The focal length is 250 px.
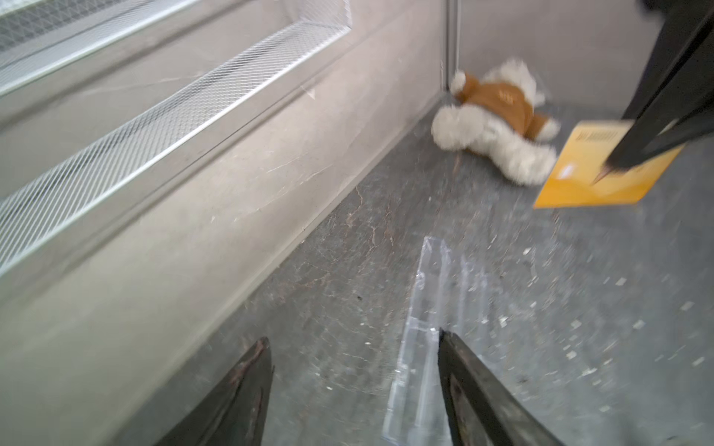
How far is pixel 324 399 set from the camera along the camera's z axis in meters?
0.33

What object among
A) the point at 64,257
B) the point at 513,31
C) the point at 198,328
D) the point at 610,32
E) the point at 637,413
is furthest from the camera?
the point at 513,31

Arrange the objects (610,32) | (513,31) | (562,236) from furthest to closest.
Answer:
(513,31)
(610,32)
(562,236)

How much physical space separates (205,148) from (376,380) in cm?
38.3

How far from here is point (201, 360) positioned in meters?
0.41

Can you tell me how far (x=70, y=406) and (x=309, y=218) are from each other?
16.96 inches

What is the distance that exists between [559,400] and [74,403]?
62.6cm

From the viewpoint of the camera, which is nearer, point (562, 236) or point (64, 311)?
point (64, 311)

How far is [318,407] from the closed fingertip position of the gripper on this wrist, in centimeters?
30.1

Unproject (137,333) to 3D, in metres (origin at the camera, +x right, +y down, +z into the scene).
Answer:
(-0.333, 0.171, 0.379)

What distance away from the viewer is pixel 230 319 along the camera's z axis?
440 mm

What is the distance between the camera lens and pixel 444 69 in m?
0.72

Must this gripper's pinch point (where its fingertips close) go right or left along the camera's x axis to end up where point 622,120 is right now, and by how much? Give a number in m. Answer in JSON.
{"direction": "right", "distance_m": 0.156}

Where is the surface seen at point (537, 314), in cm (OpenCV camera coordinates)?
(23.8, 12.5, 32.8)

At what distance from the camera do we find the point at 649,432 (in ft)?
0.80

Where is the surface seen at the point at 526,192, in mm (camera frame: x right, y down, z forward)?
(305, -35, 447)

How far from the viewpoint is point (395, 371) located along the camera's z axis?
0.33 m

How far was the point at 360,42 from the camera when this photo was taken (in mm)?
488

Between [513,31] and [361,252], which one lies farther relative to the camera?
[513,31]

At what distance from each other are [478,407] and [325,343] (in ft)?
1.14

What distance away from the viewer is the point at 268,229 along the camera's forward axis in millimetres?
482

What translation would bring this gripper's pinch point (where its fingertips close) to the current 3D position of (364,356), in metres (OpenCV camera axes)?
(0.012, 0.138, 0.254)

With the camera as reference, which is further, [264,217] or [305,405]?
[264,217]

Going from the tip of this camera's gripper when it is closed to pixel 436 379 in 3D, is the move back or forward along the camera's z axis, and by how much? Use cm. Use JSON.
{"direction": "forward", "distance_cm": 21.7}

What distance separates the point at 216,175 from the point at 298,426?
0.35 metres

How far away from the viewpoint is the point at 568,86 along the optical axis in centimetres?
57.2

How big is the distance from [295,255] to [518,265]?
380 millimetres
